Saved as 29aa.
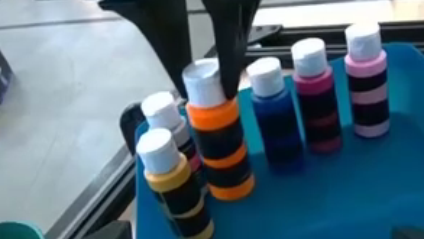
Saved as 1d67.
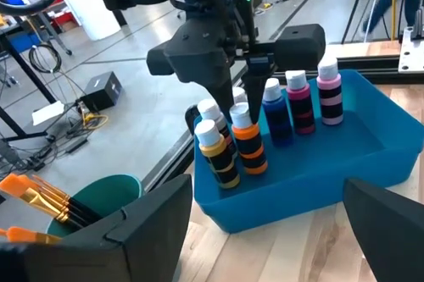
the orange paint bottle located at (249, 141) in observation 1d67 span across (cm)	3
